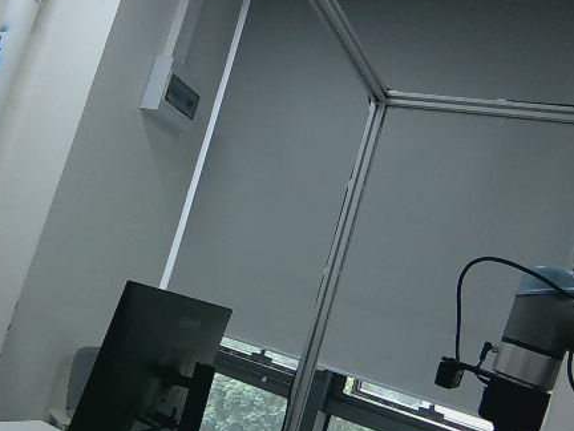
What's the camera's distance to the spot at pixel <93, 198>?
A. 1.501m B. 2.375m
B
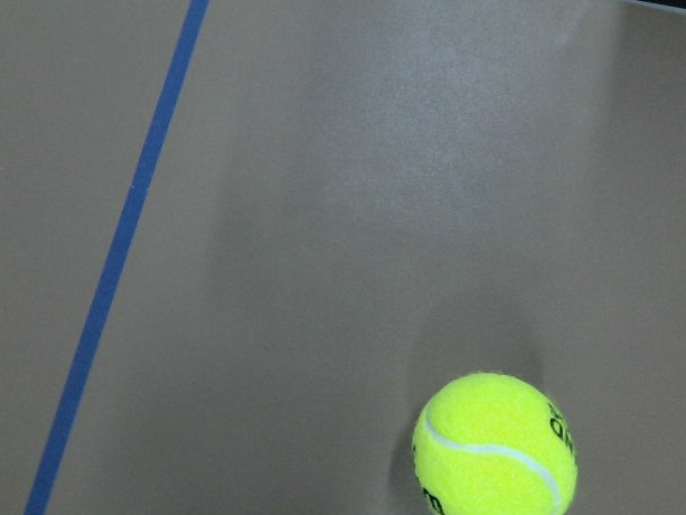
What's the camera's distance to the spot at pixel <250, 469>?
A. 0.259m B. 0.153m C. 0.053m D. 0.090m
A
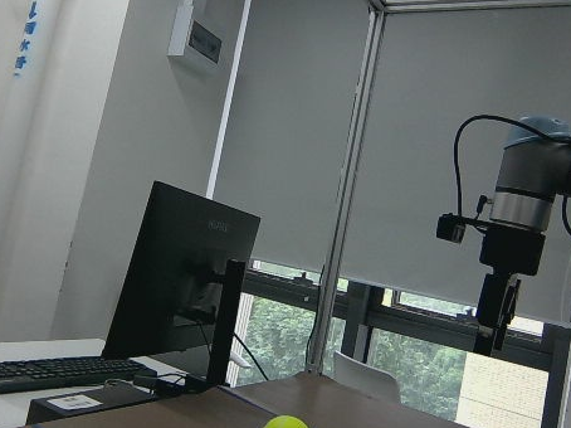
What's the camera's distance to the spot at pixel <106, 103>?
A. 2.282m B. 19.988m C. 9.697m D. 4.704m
A
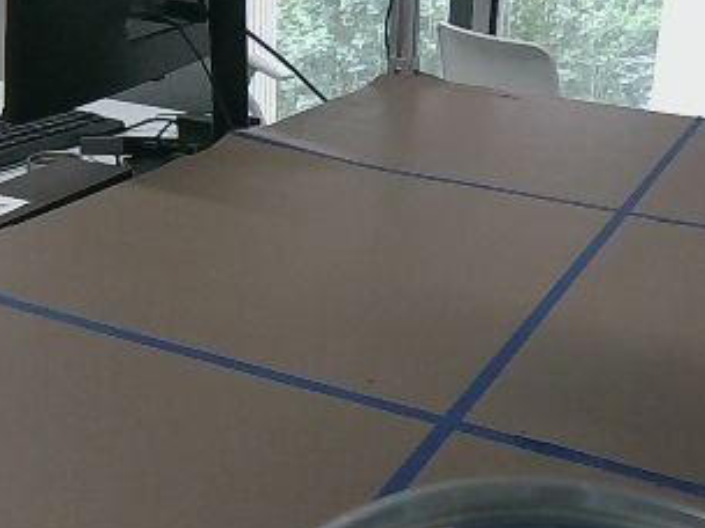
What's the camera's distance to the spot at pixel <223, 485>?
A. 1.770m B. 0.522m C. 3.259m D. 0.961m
B
